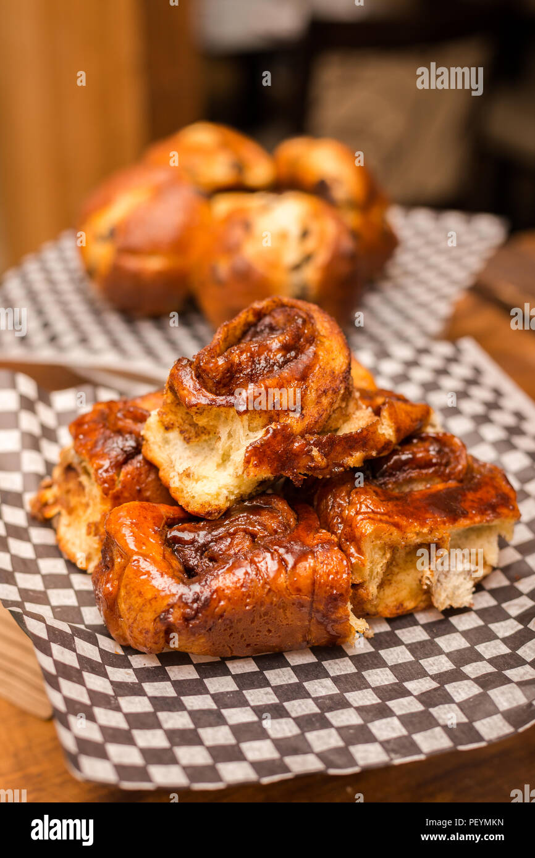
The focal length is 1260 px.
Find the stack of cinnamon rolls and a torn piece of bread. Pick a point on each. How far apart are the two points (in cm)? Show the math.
Stack of cinnamon rolls: at (270, 499), depth: about 47.3 cm
Torn piece of bread: at (270, 407), depth: about 45.5 cm
Offset in the image plane: about 3.4 cm
Depth offset = 47.3 - 45.5 = 1.8 cm
Straight-line distance = sqrt(offset in the image plane^2 + depth offset^2) = sqrt(3.4^2 + 1.8^2) = 3.8 cm
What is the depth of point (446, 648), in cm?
46.9
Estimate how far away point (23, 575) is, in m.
0.483
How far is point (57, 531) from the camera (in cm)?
51.3
